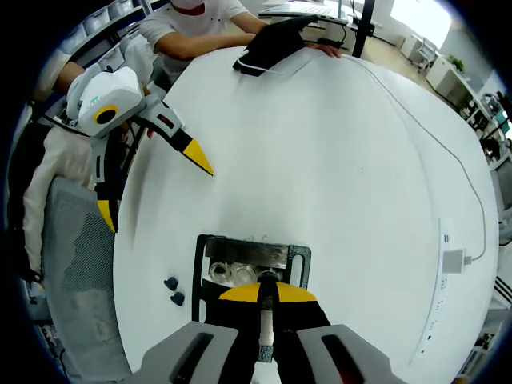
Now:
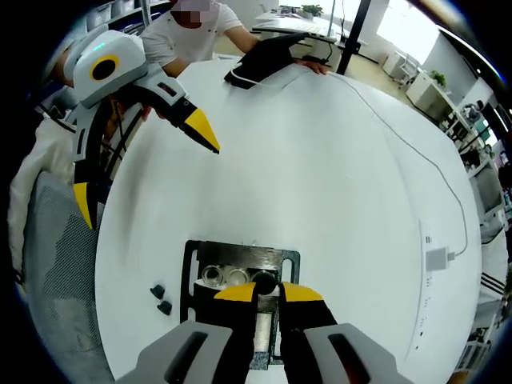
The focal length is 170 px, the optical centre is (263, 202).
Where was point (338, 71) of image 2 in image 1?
[353, 54]
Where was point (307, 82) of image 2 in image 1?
[321, 66]
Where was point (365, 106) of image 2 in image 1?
[382, 91]
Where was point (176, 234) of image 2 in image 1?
[188, 227]
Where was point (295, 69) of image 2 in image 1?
[307, 53]
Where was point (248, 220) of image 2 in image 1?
[258, 214]
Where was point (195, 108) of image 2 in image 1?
moved
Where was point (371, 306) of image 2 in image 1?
[380, 306]
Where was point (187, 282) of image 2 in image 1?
[199, 274]
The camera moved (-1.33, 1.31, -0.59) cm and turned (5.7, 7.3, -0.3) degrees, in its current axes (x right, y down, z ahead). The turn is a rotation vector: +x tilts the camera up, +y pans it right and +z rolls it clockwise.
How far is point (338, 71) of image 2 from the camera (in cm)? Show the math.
Match in image 1: (353, 54)
Lens distortion: too large to triangulate
Depth ≈ 51.1 cm
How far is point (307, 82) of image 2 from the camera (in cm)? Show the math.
Match in image 1: (321, 66)
Lens distortion: too large to triangulate
Depth ≈ 33.3 cm
